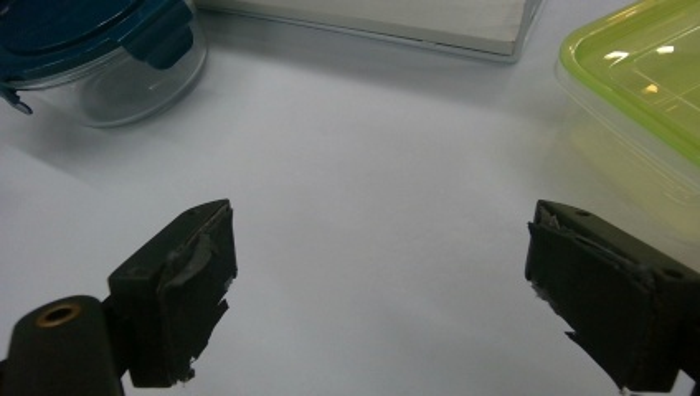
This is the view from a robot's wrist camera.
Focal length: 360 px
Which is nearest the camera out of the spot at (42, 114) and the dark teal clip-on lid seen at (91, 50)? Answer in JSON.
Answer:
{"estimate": "dark teal clip-on lid seen at (91, 50)"}
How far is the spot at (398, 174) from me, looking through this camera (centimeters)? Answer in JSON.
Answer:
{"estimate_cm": 20}
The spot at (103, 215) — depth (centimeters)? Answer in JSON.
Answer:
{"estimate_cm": 22}
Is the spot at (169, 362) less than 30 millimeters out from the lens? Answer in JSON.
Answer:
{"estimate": false}
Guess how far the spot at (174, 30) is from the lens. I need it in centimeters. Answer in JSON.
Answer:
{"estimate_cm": 22}
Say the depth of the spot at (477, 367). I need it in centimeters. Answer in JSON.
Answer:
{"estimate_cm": 14}
